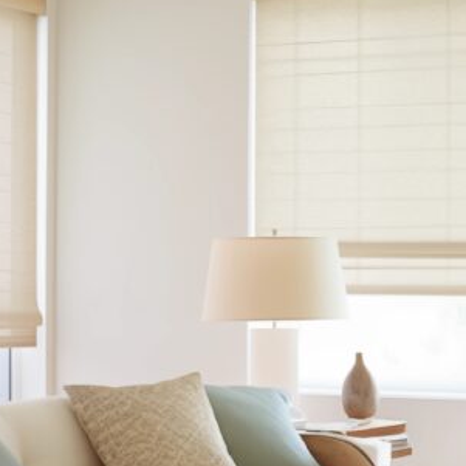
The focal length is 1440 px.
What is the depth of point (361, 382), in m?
5.82
